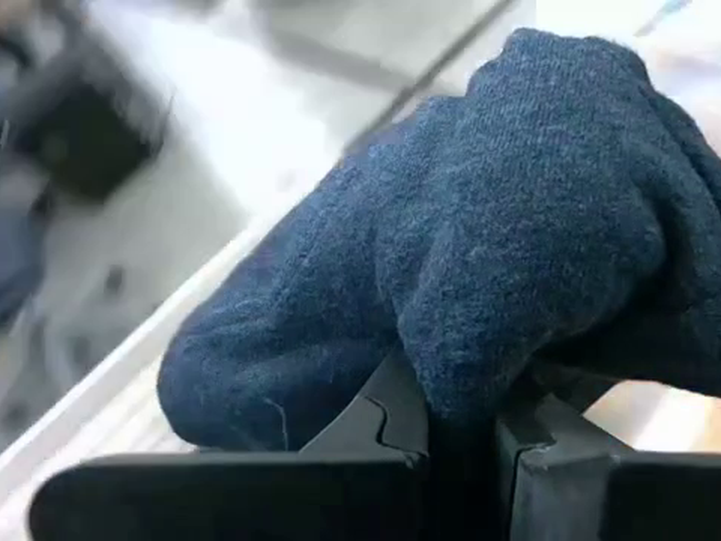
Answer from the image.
depth of the surface at 323,158 relative to the surface at 502,259, how much more
Report lengths in feet. -> 7.0 ft
Which one is farther, camera-wise: the navy knit garment located at 543,257 or the surface at 5,362? -> The surface at 5,362
Could you tell me how far apart the surface at 502,259 and the surface at 265,132 really are? Report lengths in feet. -> 8.4 ft
Tell me the distance from the viewpoint to the surface at 265,132. Report lengths in feet. -> 8.2 ft
